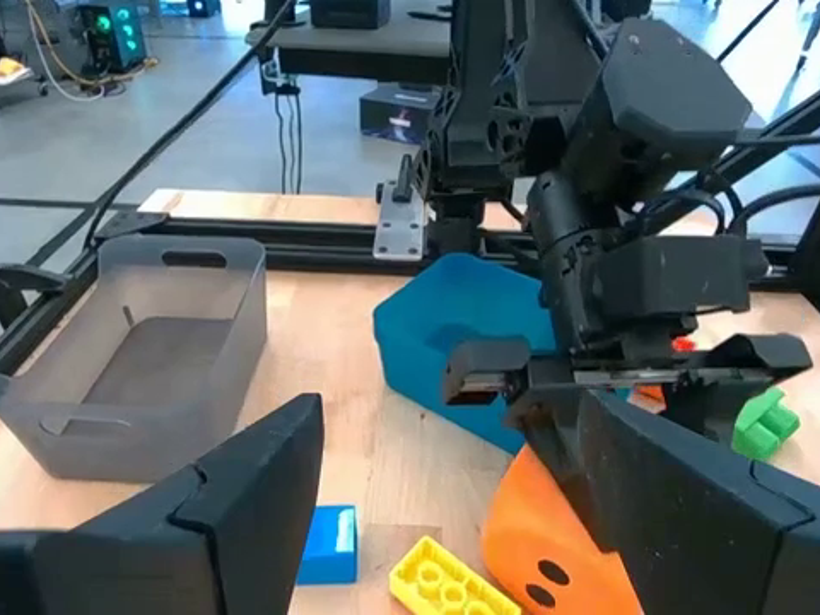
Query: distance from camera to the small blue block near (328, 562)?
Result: 302 mm
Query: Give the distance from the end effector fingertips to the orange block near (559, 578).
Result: 204 mm
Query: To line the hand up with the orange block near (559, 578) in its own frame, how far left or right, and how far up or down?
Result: right by 69 mm, down by 157 mm
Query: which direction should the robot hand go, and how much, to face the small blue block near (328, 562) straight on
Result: left by 47 mm, down by 176 mm
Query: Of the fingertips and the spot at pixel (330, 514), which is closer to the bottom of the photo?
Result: the spot at pixel (330, 514)
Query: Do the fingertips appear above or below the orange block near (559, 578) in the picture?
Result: above
